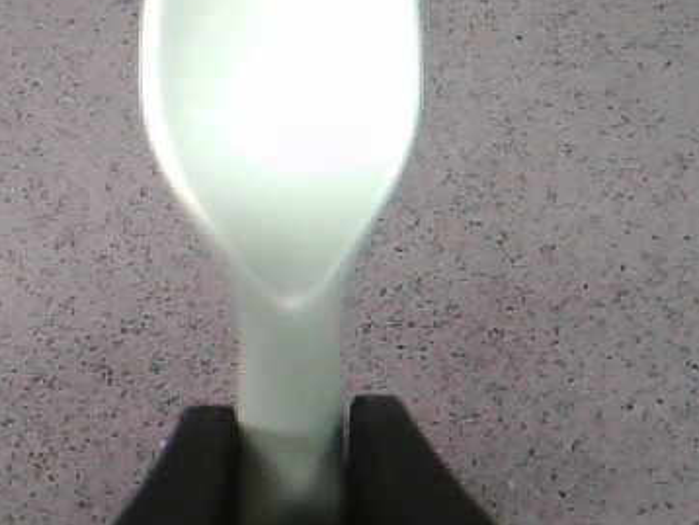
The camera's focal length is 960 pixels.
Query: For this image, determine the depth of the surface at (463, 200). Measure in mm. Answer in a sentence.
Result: The camera sees the surface at (463, 200) at a depth of 433 mm.
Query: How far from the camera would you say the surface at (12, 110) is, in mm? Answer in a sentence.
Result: Seen from the camera, the surface at (12, 110) lies at a depth of 434 mm.
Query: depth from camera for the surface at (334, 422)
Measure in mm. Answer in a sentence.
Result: From where the picture was taken, the surface at (334, 422) is about 111 mm away.
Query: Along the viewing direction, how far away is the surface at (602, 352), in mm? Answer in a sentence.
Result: The surface at (602, 352) has a depth from the camera of 413 mm.
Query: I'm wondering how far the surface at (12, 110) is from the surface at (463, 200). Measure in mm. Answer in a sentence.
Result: A straight line from the surface at (463, 200) to the surface at (12, 110) would be 209 mm long.
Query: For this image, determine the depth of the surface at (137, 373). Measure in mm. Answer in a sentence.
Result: Looking through the camera, the surface at (137, 373) is about 397 mm away.
